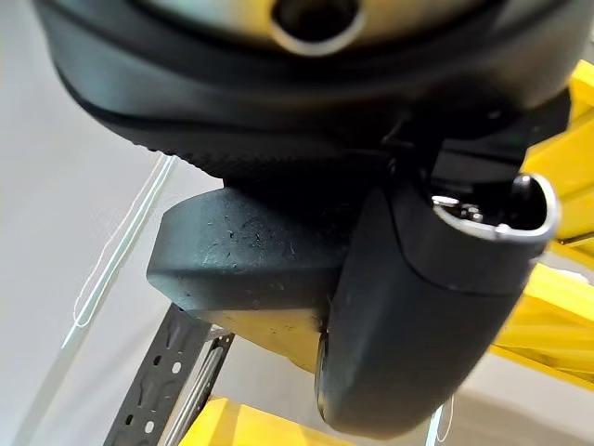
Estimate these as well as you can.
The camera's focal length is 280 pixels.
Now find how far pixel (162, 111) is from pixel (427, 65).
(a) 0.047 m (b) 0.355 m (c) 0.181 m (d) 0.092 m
(a)
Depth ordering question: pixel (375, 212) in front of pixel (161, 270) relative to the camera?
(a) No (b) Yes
(b)
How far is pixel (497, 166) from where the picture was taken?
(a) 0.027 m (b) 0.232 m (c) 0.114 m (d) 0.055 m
(d)
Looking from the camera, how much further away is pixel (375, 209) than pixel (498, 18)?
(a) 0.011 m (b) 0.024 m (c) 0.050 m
(b)
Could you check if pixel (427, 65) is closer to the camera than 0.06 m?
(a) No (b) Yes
(b)
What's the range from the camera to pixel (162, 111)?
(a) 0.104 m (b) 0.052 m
(b)
